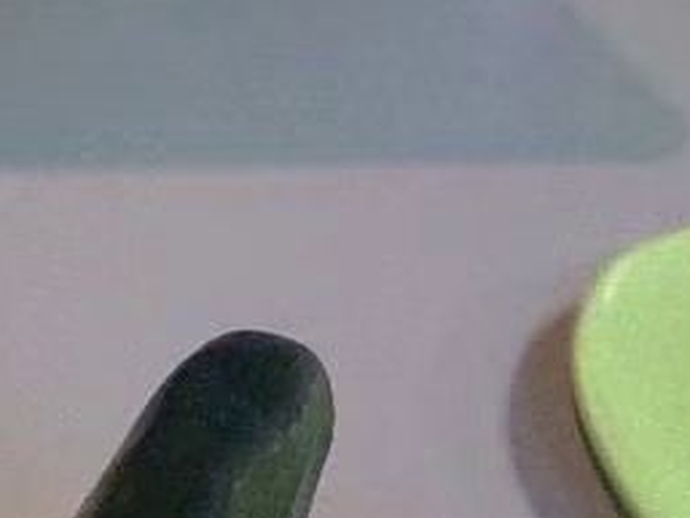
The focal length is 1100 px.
Where along the depth axis is the point at (x=616, y=334), counting from the camera? Use m.
Answer: 0.230
Any idea how far the point at (x=307, y=508) is from the point at (x=581, y=334)? Use m.
Answer: 0.138
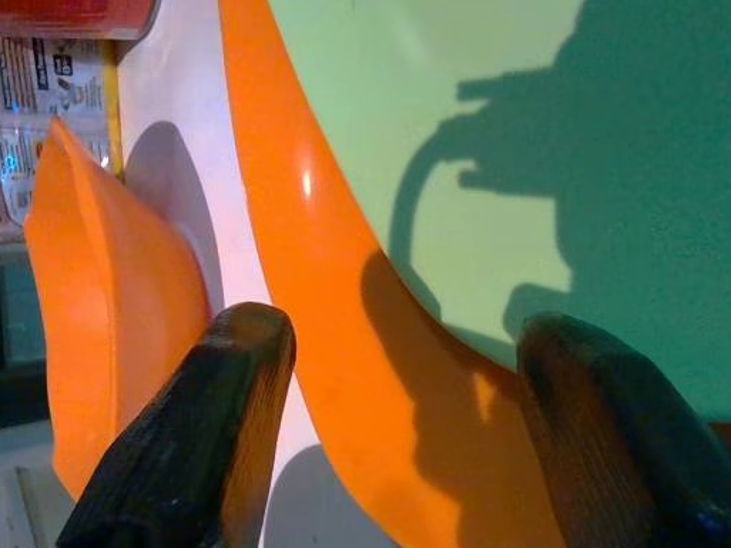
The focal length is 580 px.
Where along the depth axis is the orange plate located at (x=369, y=366), counting from the camera? Use m.
Answer: 0.157
Any idea how far the orange plate located at (x=369, y=366) is from the point at (x=223, y=214)? Use m.
Answer: 0.136
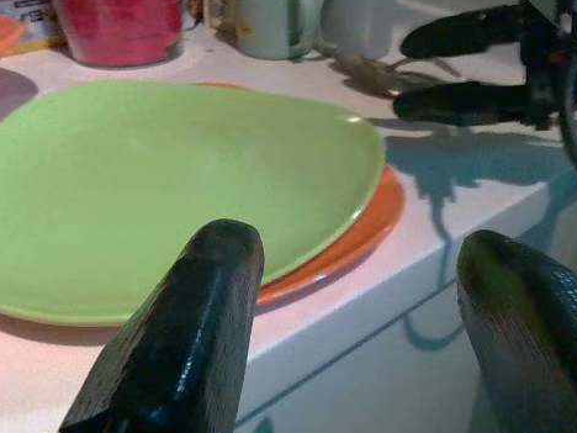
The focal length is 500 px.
Where along the depth axis is the green plate located at (x=155, y=186), counting from the camera? Use m.
Answer: 0.289
Any idea how far the point at (x=295, y=0) is from the green plate located at (x=155, y=186)? Use m.
Answer: 0.259
